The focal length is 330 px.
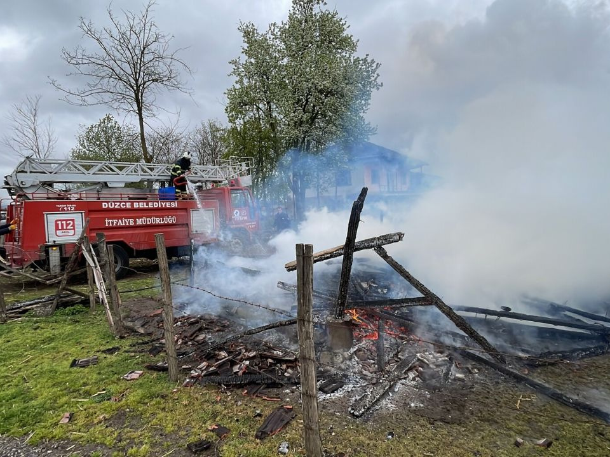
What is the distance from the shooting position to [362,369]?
4.76 m

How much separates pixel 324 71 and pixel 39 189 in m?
14.5

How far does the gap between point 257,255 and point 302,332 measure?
356 inches

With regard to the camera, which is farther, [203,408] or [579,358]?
[579,358]

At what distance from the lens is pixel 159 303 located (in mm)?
8215

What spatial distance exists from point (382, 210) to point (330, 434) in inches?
484

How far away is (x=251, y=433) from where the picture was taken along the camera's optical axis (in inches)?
139

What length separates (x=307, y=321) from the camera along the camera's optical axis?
109 inches

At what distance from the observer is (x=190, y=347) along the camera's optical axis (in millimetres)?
5735

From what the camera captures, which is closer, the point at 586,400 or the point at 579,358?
the point at 586,400

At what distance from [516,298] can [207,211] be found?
10.2 metres

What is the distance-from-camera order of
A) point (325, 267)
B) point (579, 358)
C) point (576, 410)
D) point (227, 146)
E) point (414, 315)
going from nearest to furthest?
1. point (576, 410)
2. point (579, 358)
3. point (414, 315)
4. point (325, 267)
5. point (227, 146)

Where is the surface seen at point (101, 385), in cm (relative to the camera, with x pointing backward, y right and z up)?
(-458, -279, -216)

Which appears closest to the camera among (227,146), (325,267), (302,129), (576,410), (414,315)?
(576,410)

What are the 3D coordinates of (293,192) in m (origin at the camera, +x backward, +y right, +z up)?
(-20.54, -0.68, 2.27)

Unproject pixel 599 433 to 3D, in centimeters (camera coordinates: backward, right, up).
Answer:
(-339, 311, -217)

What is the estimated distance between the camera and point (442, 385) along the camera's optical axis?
14.3 feet

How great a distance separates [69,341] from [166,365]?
245cm

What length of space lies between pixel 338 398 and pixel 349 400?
5.2 inches

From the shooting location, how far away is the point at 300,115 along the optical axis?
18.8m

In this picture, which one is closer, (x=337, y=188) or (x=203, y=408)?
(x=203, y=408)

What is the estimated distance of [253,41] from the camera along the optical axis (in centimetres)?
1917

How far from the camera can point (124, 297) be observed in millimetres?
9052
